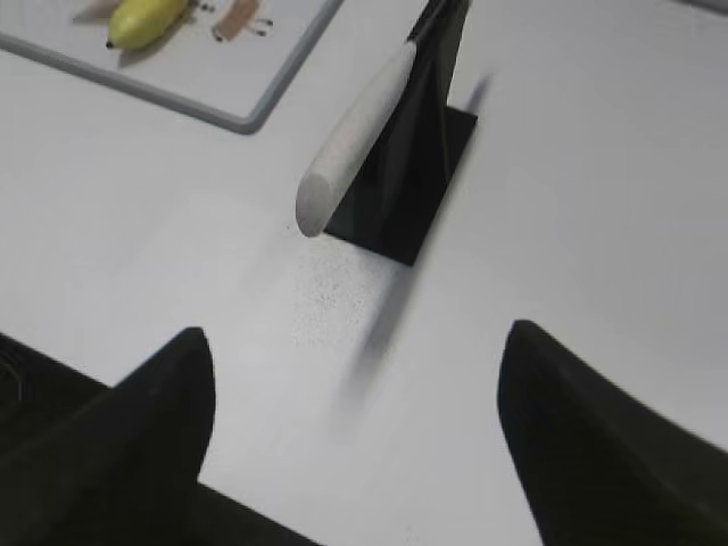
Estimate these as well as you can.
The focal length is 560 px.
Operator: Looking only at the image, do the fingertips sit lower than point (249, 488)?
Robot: No.
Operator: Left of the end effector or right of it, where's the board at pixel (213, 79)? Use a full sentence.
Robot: To grasp the board, the jaws have to slide left.
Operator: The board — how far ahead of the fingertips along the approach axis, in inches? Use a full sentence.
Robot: Ignoring sideways offset, the board is ahead of the fingertips along the gripper's pointing direction by 16 inches.
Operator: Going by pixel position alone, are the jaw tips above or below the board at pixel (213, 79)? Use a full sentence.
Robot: In the photo, the jaw tips are below the board at pixel (213, 79).
